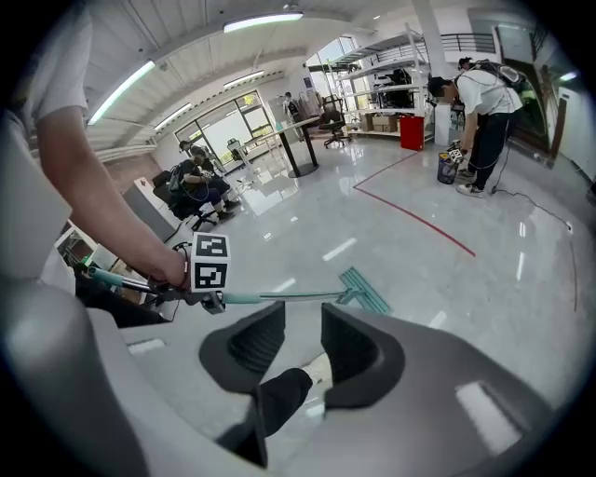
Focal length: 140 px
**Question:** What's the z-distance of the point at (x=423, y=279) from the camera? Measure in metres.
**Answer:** 0.581 m

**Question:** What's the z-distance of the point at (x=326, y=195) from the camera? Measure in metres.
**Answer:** 1.384 m

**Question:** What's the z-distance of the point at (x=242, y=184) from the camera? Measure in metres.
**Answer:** 2.651 m

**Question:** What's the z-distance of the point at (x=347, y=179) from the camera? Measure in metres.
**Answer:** 1.450 m

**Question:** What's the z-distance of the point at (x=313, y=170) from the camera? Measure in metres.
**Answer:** 1.865 m

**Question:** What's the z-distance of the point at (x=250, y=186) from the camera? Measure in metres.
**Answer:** 2.400 m

